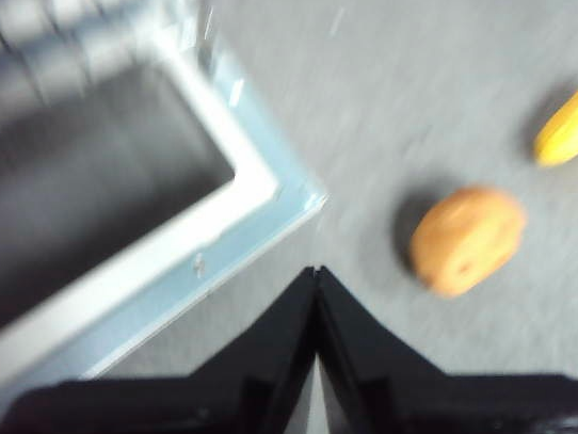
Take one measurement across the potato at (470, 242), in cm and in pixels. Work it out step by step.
Physical span ≈ 6.1 cm
Edges: (441, 201), (492, 272)
Apparent span = sqrt((492 - 441)^2 + (272 - 201)^2) = 87 px
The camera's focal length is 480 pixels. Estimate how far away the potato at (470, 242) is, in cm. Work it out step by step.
Distance = focal length * physical span / apparent span = 480 * 6.1 / 87 = 33.7 cm
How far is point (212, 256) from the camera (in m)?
0.28
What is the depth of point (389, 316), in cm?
35.9
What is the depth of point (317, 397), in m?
0.32
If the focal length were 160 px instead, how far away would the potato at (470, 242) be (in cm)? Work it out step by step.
Distance = focal length * physical span / apparent span = 160 * 6.1 / 87 = 11.2 cm
